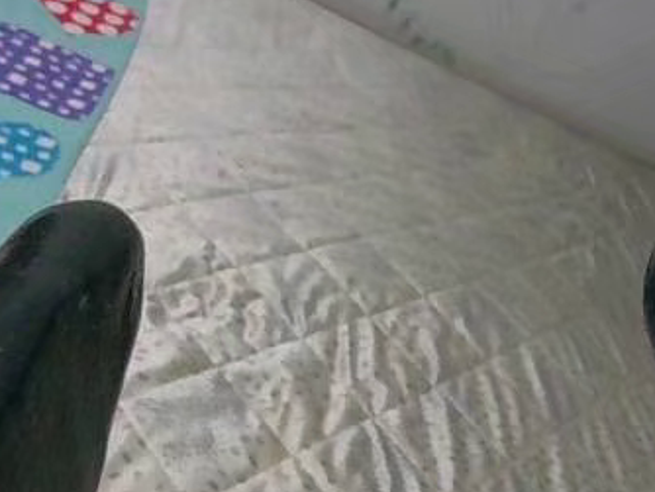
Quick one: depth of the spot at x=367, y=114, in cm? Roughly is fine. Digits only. 114
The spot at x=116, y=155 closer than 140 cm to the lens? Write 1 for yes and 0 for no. 1
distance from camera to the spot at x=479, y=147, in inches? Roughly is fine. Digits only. 49
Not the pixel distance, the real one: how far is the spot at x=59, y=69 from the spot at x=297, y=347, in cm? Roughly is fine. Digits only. 41
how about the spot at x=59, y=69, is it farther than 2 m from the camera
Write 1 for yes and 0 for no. 0
